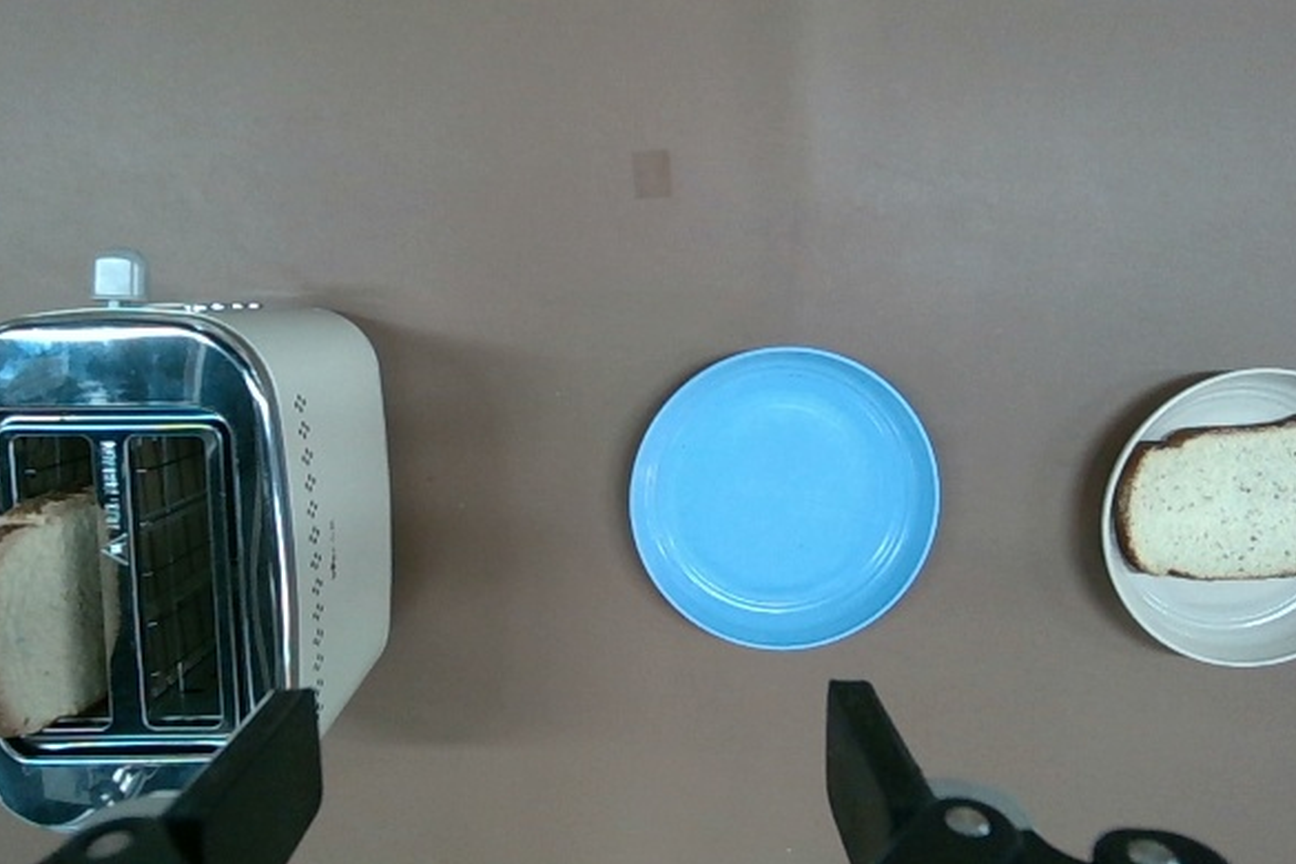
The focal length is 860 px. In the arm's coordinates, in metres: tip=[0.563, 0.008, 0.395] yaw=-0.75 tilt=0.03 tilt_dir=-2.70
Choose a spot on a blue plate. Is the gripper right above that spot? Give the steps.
Blue plate: at (787, 490)
Spot straight below the gripper: (625, 405)
Gap right in the picture ≈ 0.105 m
Gap up in the picture ≈ -0.058 m
Picture right, in the arm's axes = (cos(yaw), sin(yaw)) = (cos(-0.75), sin(-0.75)) = (0.732, -0.682)
Picture up, in the arm's axes = (-sin(yaw), cos(yaw)) = (0.682, 0.732)
Move = gap right · picture right + gap up · picture up = 0.105 · (0.732, -0.682) + (-0.058) · (0.682, 0.732) = (0.037, -0.114) m
New position = tip + move = (0.563, 0.008) + (0.037, -0.114) = (0.600, -0.106) m
Distance to move = √(0.037² + (-0.114)²) = 0.120 m
Lined up (within 0.02 m)? 0.120 ≥ 0.02, so no
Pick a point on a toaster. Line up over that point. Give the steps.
Toaster: at (220, 426)
Spot straight below the gripper: (625, 405)
Gap right in the picture ≈ -0.177 m
Gap up in the picture ≈ 0.020 m, ignoring height (the point only appears below the landing spot because of the viewpoint)
Picture right, in the arm's axes = (cos(yaw), sin(yaw)) = (cos(-0.75), sin(-0.75)) = (0.732, -0.682)
Picture up, in the arm's axes = (-sin(yaw), cos(yaw)) = (0.682, 0.732)
Move = gap right · picture right + gap up · picture up = -0.177 · (0.732, -0.682) + 0.020 · (0.682, 0.732) = (-0.116, 0.135) m
New position = tip + move = (0.563, 0.008) + (-0.116, 0.135) = (0.447, 0.143) m
Distance to move = √((-0.116)² + 0.135²) = 0.178 m
Already lined up (within 0.02 m)? 0.178 ≥ 0.02, so no
